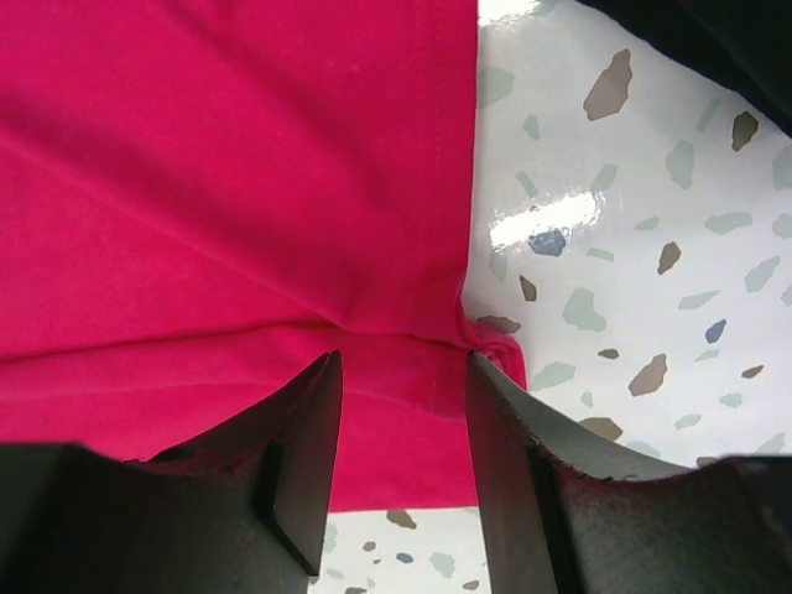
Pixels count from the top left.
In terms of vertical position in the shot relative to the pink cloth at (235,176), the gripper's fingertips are further down.
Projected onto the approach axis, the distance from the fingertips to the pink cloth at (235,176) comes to 0.068 m.
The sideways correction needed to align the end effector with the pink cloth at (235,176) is 0.061 m left.
